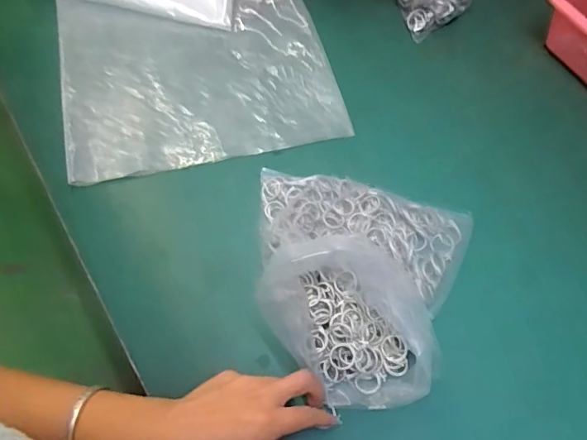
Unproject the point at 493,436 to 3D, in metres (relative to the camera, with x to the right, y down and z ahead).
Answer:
(0.167, 0.180, 0.406)

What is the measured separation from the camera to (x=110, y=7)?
614mm

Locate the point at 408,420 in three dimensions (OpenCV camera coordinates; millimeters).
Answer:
(97, 170, 414)

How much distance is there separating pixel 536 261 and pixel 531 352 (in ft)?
0.32

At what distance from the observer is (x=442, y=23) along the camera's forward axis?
0.62m

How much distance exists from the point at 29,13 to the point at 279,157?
0.37m

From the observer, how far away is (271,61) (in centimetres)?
58.4

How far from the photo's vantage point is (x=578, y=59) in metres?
0.59

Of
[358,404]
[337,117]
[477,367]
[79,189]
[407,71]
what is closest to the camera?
[358,404]

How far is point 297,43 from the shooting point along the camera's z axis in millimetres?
585

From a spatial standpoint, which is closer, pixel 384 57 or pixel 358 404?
pixel 358 404

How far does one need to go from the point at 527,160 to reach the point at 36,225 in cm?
115.8

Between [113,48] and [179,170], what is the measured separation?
19.9 centimetres

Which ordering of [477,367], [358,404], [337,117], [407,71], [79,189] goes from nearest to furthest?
[358,404]
[477,367]
[79,189]
[337,117]
[407,71]

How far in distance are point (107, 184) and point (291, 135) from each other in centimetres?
20.3

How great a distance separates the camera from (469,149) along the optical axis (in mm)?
571

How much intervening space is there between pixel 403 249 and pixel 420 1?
32.9cm

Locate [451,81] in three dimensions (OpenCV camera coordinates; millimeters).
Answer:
(196, -171, 604)

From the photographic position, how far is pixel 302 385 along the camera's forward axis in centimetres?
37.2

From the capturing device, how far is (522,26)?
63.7 cm

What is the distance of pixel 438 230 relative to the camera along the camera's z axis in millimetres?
490

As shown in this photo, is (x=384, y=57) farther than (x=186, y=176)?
Yes
